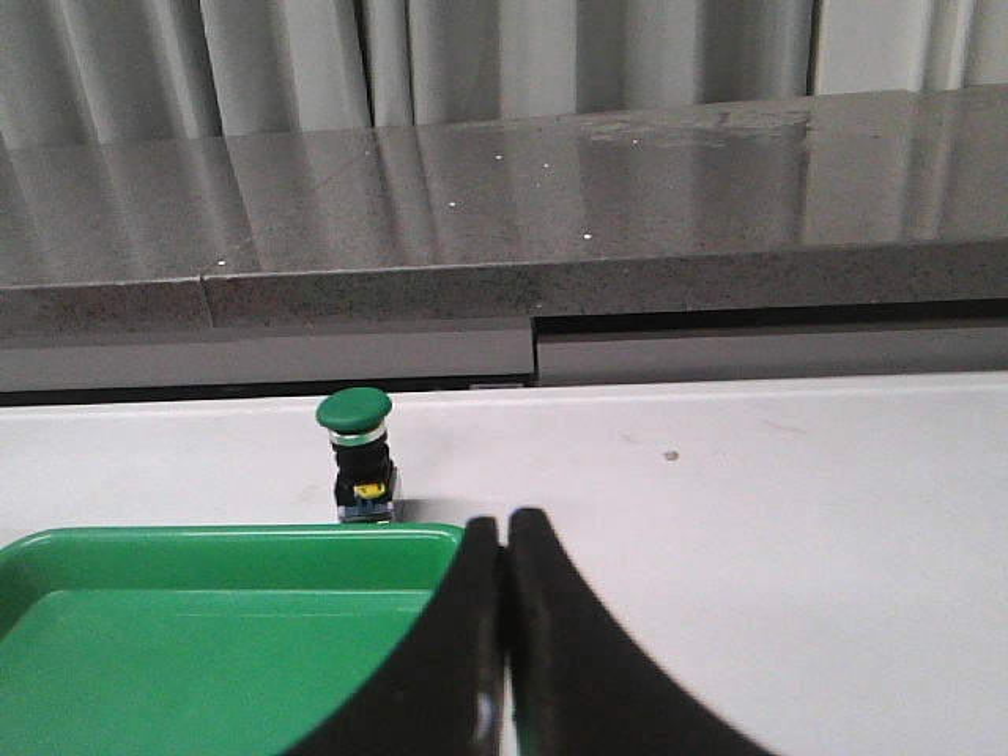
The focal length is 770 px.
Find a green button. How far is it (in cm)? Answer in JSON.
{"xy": [352, 410], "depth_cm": 39.1}
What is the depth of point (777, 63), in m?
1.064
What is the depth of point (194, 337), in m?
0.558
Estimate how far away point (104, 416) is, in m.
0.573
